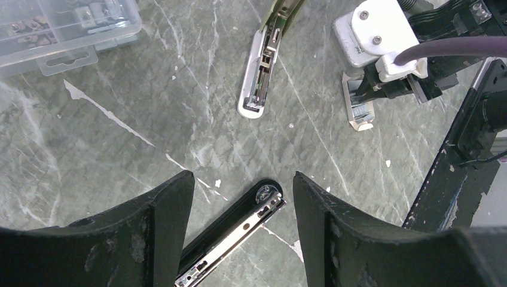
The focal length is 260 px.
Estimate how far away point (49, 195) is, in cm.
23.0
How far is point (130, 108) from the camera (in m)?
0.256
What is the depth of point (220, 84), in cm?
28.9
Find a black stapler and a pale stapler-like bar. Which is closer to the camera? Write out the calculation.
Black stapler: at (230, 240), depth ≈ 25.5 cm
Pale stapler-like bar: at (258, 78), depth ≈ 28.2 cm
Compare the depths: 25.5 < 28.2
Closer to the camera: black stapler
